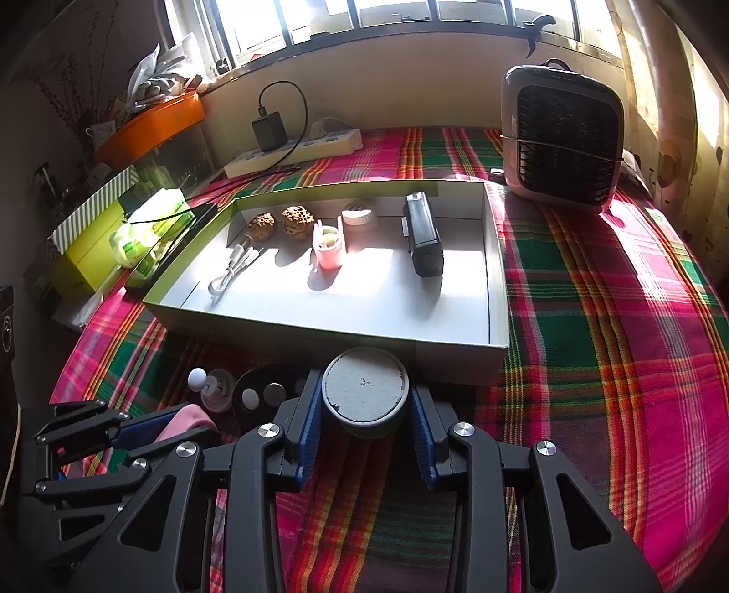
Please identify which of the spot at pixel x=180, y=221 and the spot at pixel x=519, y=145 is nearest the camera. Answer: spot at pixel x=519, y=145
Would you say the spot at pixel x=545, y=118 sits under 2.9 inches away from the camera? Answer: No.
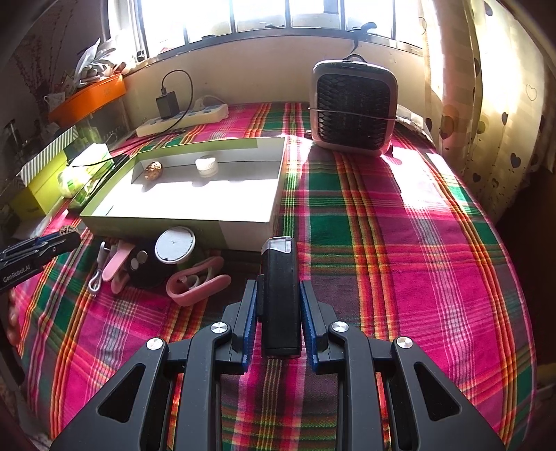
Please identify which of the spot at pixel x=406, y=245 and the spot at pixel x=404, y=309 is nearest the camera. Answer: spot at pixel x=404, y=309
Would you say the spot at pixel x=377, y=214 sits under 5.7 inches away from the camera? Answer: No.
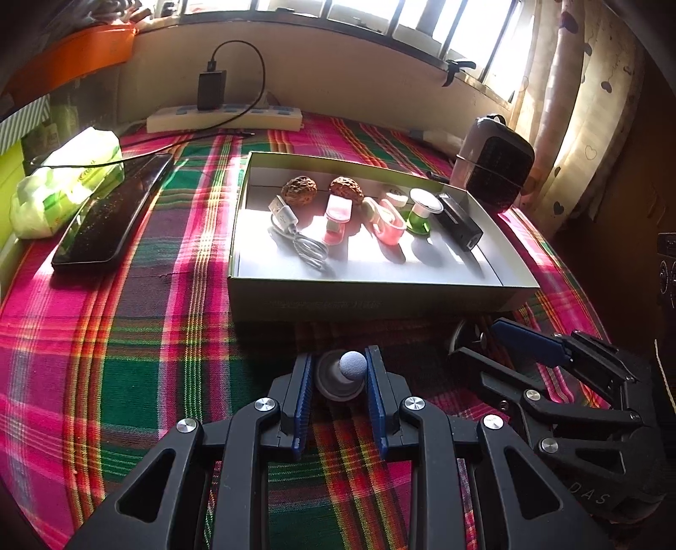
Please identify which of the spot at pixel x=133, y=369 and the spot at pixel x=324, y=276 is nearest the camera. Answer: spot at pixel x=133, y=369
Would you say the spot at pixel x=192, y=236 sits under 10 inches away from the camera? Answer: Yes.
